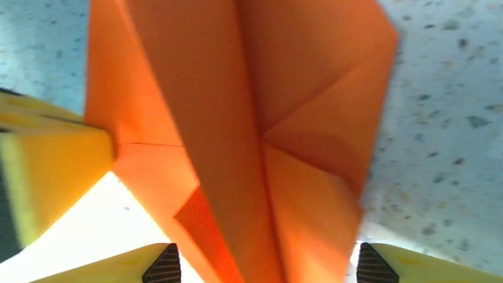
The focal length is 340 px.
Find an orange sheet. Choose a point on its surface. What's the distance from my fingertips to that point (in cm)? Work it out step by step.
Where the fingertips would meet: pixel (269, 259), depth ~ 9.3 cm
Orange sheet: pixel (242, 43), depth ~ 11.1 cm
Ahead = object depth - fingertip depth = 11.1 - 9.3 = 1.8 cm
Right of the fingertips ~ -0.8 cm
Down from the fingertips ~ -6.4 cm
Distance = sqrt(ahead**2 + right**2 + down**2) = sqrt(1.8**2 + (-0.8)**2 + (-6.4)**2) = 6.7 cm
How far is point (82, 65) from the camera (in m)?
0.151
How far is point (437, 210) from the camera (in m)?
0.099
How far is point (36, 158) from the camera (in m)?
0.093
